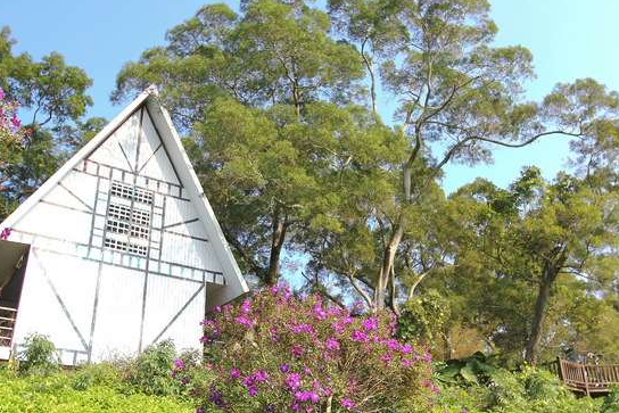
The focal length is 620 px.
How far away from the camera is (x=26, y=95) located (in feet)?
76.0

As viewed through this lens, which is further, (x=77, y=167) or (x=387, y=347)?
(x=77, y=167)

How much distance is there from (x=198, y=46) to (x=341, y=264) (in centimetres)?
932

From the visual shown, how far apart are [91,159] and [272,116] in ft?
19.7

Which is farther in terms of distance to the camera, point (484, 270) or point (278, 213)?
point (484, 270)

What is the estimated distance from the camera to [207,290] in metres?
16.4

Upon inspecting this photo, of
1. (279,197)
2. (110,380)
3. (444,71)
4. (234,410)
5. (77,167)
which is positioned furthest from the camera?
(444,71)

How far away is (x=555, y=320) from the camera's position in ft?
75.5

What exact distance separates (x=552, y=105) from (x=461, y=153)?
345 cm

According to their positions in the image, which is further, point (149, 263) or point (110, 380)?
point (149, 263)

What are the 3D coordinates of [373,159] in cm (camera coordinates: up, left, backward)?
(137, -189, -1817)

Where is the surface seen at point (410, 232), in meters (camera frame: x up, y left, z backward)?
(-0.86, -3.33, -20.43)

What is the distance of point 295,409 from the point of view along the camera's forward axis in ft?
21.3

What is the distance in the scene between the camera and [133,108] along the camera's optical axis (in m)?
15.5

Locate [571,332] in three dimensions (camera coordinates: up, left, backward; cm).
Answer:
(-558, -1158, -2731)

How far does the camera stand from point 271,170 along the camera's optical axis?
16.6 metres

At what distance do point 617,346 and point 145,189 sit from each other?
22.1 m

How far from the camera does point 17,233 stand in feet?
42.5

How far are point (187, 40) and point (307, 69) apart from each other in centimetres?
534

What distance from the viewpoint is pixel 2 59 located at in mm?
22851

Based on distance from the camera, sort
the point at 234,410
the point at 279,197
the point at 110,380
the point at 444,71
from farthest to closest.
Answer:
the point at 444,71
the point at 279,197
the point at 110,380
the point at 234,410

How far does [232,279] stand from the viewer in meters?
15.6

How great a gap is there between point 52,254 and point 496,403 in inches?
389
